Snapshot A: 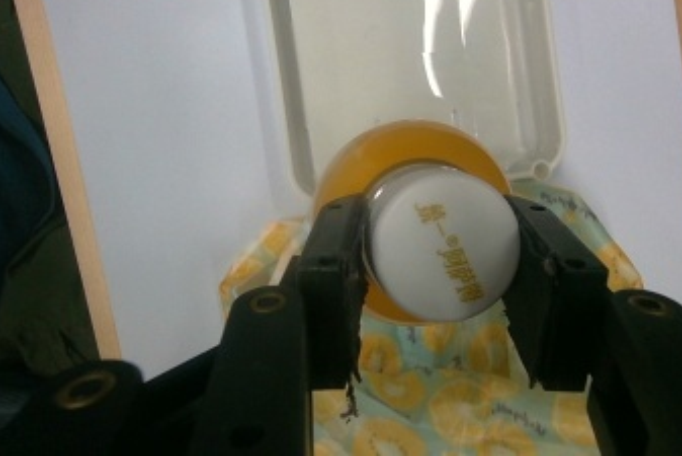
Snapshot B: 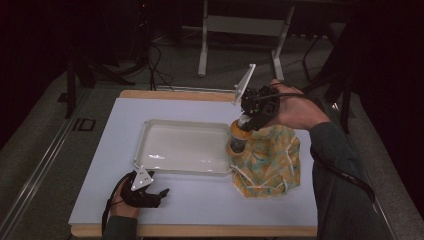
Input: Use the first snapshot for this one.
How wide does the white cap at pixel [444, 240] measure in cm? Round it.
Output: roughly 3 cm
